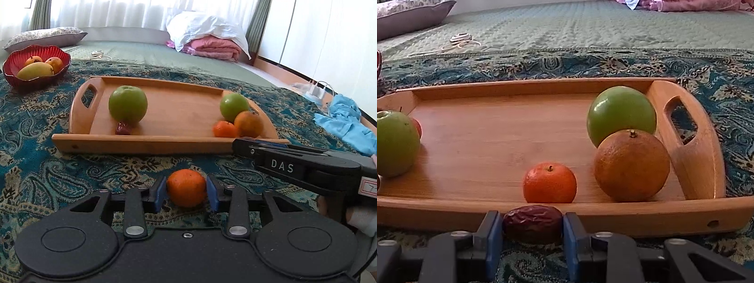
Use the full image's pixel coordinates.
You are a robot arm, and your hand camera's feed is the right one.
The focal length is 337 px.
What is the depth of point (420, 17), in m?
1.321
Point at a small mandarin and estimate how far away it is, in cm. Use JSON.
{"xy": [550, 183], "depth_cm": 21.5}
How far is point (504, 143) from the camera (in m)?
0.321
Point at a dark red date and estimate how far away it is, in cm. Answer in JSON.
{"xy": [533, 223], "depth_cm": 13.0}
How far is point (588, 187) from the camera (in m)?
0.247
